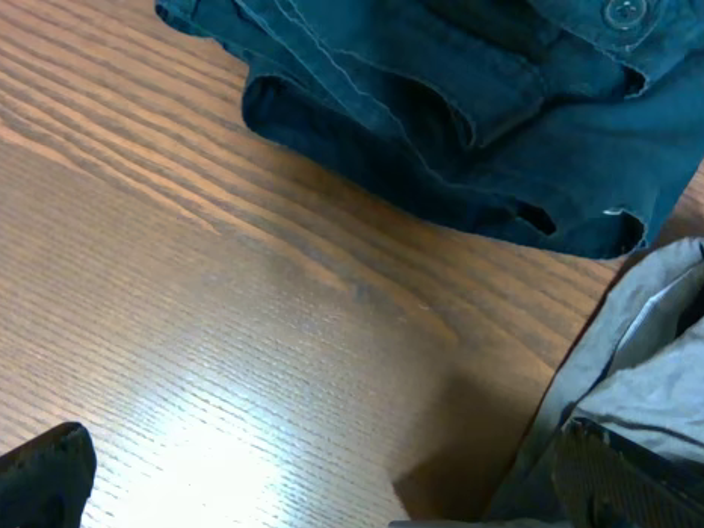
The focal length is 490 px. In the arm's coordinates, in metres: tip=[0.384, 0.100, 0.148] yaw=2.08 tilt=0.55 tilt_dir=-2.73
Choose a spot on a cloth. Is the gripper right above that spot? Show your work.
Cloth: pixel (524, 118)
Where the gripper would land: (304, 366)
Gap right in the picture ≈ 0.085 m
Gap up in the picture ≈ 0.106 m
Picture right, in the arm's axes = (cos(yaw), sin(yaw)) = (cos(2.08), sin(2.08)) = (-0.487, 0.873)
Picture up, in the arm's axes = (-sin(yaw), cos(yaw)) = (-0.873, -0.487)
Move = gap right × picture right + gap up × picture up = 0.085 × (-0.487, 0.873) + 0.106 × (-0.873, -0.487) = (-0.134, 0.023) m
New position = tip + move = (0.384, 0.100) + (-0.134, 0.023) = (0.250, 0.123) m
Length of the move = √((-0.134)² + 0.023²) = 0.136 m
Lined up (within 0.02 m)? 0.136 ≥ 0.02, so no
